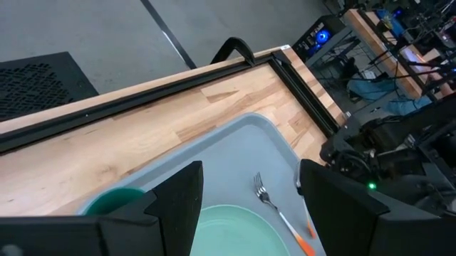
How far past the fingertips, in the pointing direction, is the fork at pixel x=260, y=190 (cm)? A rough figure will do. 31 centimeters.
in gripper frame, up/down to the fork at pixel x=260, y=190 (cm)? A rough figure will do. 22 centimeters down.
From the jaws, how far left or right is the fork at pixel x=260, y=190 (cm)? A rough figure will do. 5 centimeters right.
